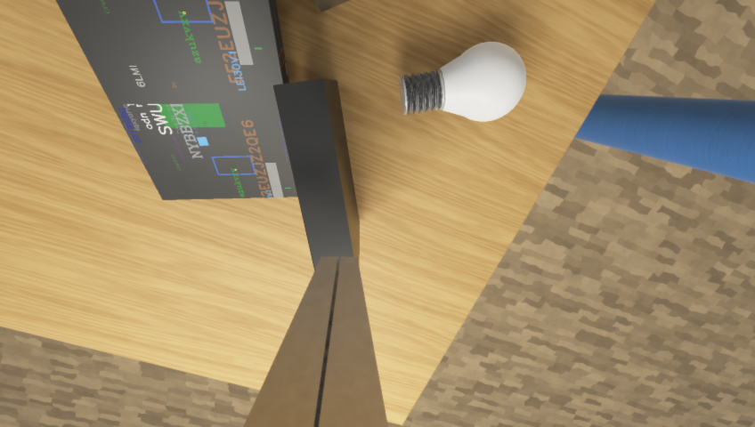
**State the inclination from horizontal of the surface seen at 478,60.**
Approximately 46°

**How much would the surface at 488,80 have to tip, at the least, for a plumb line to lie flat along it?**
Approximately 73°

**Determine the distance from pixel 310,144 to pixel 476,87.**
Approximately 0.11 meters

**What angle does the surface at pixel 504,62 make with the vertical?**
Approximately 61°

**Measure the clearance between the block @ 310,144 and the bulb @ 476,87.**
Approximately 0.04 meters

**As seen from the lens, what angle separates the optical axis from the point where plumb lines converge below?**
Approximately 21°

